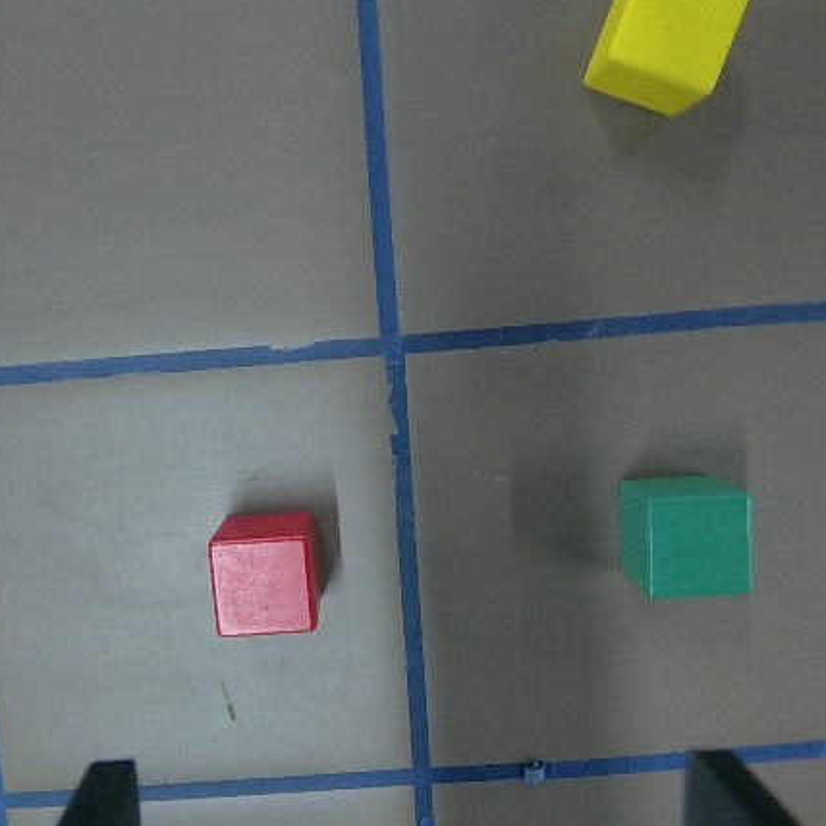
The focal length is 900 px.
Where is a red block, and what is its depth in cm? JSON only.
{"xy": [263, 554], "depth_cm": 43.3}
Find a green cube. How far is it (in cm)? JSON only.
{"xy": [688, 545], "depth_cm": 42.2}
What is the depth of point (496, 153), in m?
0.443
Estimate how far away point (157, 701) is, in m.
0.508
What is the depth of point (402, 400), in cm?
47.0
